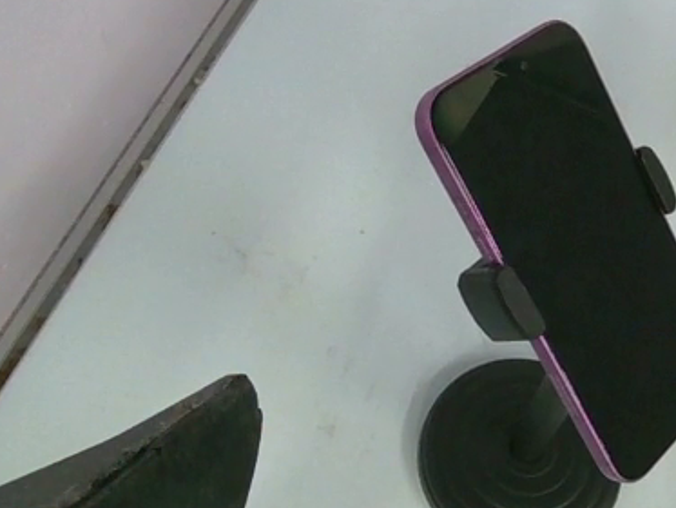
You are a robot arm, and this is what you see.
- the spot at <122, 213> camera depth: 512 mm
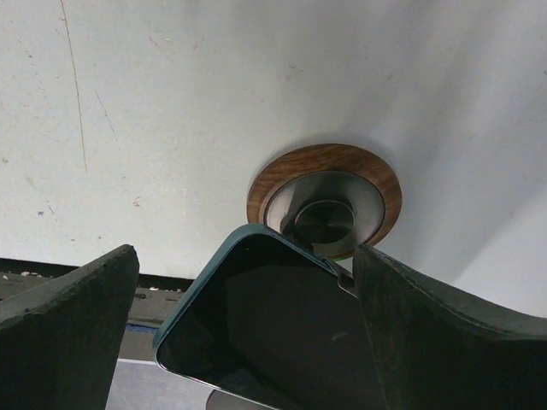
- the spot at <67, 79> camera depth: 175 mm
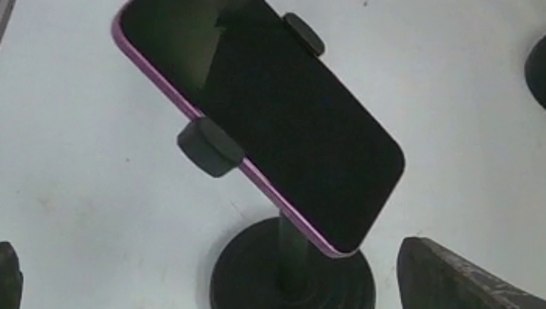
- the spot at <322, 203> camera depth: 299 mm
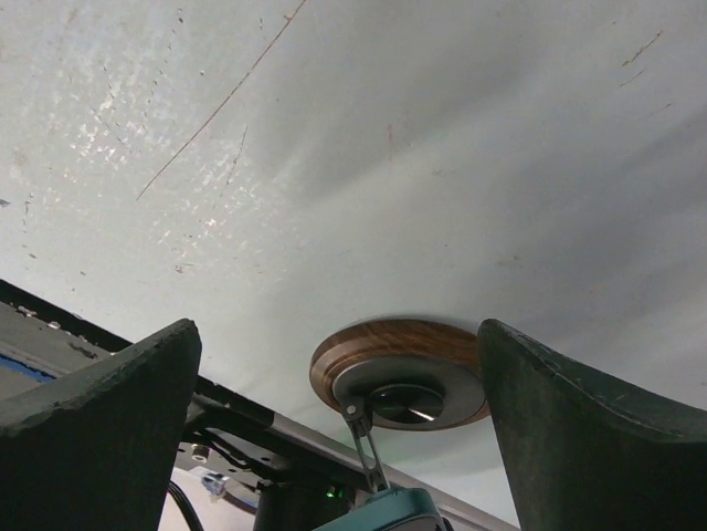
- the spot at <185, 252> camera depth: 181 mm
